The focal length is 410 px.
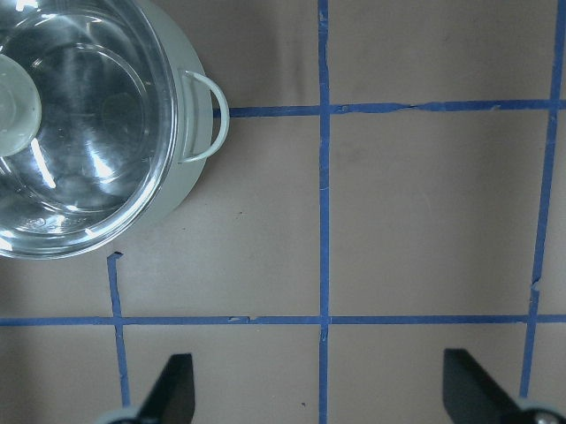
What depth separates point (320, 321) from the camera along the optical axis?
478mm

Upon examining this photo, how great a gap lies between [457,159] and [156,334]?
399 millimetres

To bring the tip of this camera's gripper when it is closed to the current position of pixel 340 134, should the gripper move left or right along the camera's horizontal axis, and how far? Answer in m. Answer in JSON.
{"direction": "right", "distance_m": 0.044}

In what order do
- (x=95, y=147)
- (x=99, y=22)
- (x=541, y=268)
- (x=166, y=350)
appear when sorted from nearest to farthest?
(x=99, y=22) → (x=95, y=147) → (x=541, y=268) → (x=166, y=350)

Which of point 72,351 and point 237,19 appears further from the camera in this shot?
point 72,351

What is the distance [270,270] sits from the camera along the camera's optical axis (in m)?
0.468

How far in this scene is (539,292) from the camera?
46.1cm

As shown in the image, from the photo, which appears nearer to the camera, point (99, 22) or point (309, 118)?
point (99, 22)

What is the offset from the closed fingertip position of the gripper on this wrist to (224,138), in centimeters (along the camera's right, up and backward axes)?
(-6.1, 11.6, -16.2)

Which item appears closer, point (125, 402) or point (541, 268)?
point (541, 268)

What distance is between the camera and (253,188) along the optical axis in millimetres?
450

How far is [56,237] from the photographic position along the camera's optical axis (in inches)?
13.56

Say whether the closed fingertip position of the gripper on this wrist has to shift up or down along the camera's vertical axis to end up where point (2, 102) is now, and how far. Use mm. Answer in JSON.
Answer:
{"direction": "up", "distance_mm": 129}

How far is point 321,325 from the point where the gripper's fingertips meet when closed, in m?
0.329

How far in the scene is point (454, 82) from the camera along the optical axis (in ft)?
1.380

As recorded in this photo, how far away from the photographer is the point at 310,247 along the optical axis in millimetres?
461

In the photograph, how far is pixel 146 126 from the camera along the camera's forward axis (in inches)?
15.84

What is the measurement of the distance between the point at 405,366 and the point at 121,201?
369 millimetres

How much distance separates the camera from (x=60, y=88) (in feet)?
1.304

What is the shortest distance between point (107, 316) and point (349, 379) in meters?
0.300

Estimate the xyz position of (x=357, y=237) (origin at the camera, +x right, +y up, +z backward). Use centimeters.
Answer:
(7.8, -3.1, -45.7)

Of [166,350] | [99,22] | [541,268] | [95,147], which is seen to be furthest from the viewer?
[166,350]

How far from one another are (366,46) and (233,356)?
0.381m

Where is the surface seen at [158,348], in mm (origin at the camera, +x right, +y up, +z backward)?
(-156, -168, -493)

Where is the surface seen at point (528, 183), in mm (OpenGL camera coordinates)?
(257, 28, -437)

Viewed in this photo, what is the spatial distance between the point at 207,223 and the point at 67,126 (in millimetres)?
171

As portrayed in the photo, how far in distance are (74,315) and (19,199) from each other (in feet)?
0.572
